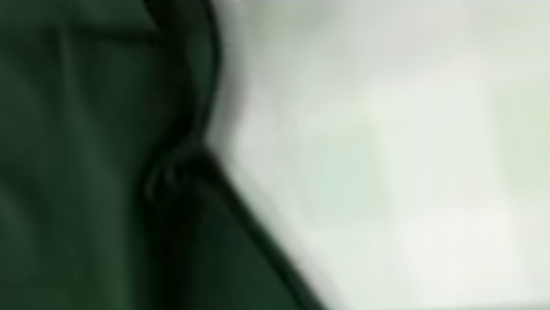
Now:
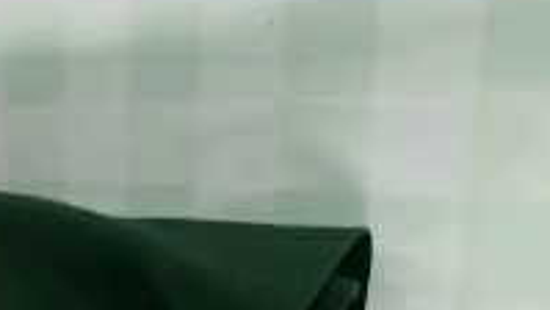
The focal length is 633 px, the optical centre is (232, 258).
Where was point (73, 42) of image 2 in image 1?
out of view
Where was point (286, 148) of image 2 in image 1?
out of view
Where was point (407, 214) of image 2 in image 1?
out of view
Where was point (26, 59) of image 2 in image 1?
out of view
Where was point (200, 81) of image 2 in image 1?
out of view
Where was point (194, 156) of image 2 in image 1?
out of view
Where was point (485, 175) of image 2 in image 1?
out of view
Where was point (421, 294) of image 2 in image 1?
out of view
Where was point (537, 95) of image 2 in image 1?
out of view
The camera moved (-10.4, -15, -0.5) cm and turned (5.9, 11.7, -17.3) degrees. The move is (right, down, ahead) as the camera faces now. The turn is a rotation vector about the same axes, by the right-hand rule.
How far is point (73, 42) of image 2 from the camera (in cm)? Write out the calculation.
Same point in image 1: out of view, so can't triangulate
Depth ≈ 32.5 cm
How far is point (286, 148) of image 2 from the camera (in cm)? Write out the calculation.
Same point in image 1: out of view, so can't triangulate
Depth ≈ 28.1 cm
